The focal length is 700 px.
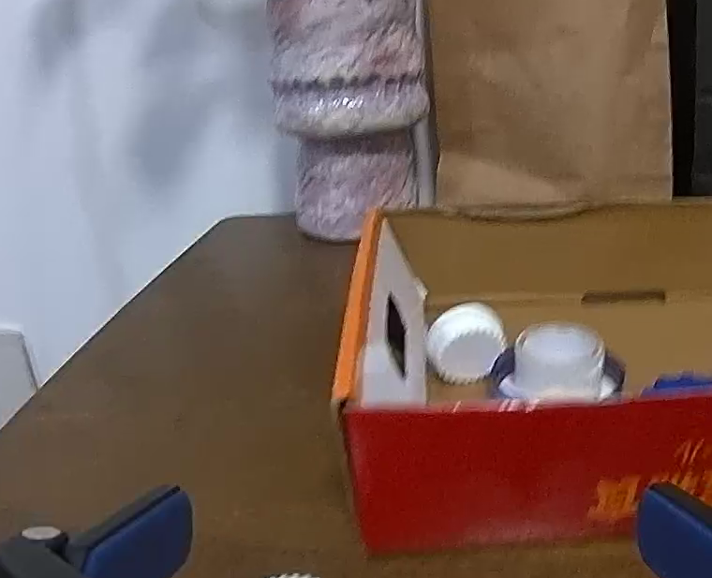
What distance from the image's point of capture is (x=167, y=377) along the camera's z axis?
1.355 feet

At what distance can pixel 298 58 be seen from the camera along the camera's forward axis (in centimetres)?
53.9

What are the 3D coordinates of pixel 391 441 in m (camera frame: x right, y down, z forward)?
(0.012, 0.052, 0.234)

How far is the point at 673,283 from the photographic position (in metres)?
0.443

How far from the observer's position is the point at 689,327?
1.333ft

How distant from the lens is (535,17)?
0.545 meters

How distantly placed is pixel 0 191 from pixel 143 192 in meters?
0.217

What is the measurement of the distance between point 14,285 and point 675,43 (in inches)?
32.42

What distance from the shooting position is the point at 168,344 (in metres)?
0.452

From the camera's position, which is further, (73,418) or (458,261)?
(458,261)

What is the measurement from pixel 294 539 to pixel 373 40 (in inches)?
15.48

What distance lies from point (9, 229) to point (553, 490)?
79.5cm

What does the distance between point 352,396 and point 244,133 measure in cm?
52.3

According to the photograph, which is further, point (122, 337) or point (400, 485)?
point (122, 337)

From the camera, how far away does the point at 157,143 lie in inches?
28.88

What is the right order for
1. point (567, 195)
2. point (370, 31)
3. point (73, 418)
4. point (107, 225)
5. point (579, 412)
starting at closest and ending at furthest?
point (579, 412) → point (73, 418) → point (370, 31) → point (567, 195) → point (107, 225)

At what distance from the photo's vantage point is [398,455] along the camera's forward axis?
236mm

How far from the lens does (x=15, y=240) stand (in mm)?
826

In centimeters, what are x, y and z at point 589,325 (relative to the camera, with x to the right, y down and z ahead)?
(14.6, 2.2, 42.2)

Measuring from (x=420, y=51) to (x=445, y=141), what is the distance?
88 millimetres

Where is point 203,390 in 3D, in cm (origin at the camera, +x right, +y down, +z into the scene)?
(-8.8, 5.7, 39.3)

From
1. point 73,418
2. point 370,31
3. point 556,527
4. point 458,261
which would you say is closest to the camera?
point 556,527

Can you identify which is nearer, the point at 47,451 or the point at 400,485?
the point at 400,485
